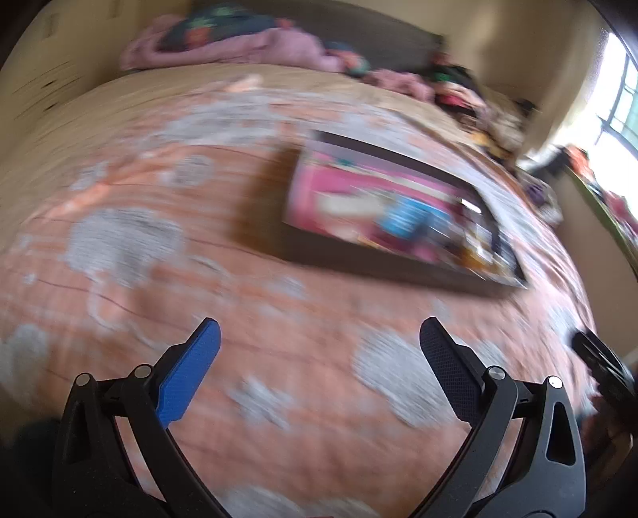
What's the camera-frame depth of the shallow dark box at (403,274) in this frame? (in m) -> about 0.218 m
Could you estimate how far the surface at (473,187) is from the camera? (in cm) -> about 36.9 cm
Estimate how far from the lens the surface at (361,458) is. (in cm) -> about 12.4 cm
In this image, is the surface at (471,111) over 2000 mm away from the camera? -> no
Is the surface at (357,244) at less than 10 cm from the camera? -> no
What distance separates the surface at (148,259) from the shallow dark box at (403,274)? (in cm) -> about 23.0 cm
